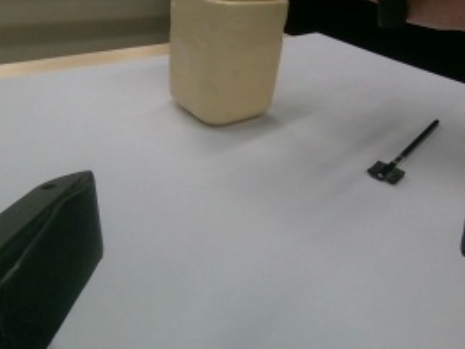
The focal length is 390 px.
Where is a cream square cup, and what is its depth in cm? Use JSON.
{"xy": [228, 16], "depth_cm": 29.5}
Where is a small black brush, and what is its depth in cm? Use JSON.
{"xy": [386, 172], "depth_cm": 31.8}
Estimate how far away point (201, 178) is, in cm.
28.5
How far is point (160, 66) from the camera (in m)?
0.467
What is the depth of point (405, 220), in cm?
27.2
